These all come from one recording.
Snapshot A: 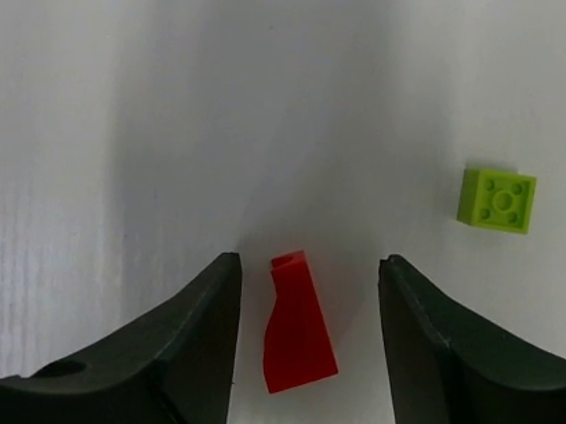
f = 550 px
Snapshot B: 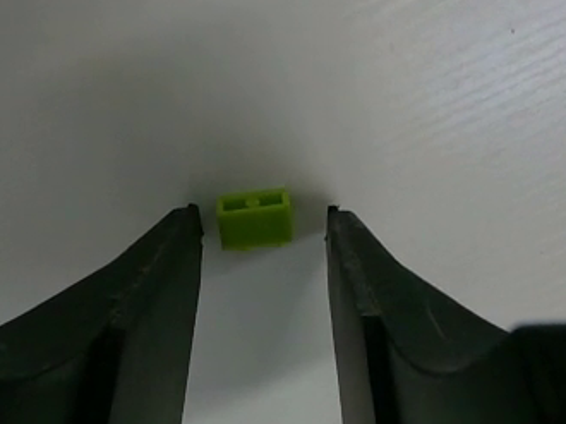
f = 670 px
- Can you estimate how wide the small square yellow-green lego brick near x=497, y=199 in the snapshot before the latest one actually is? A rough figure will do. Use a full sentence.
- From the image, the width of the small square yellow-green lego brick near x=497, y=199 in the snapshot before the latest one is estimated at 2 centimetres.
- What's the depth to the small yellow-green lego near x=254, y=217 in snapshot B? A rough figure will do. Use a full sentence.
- The camera sees the small yellow-green lego near x=254, y=217 in snapshot B at a depth of 15 centimetres.
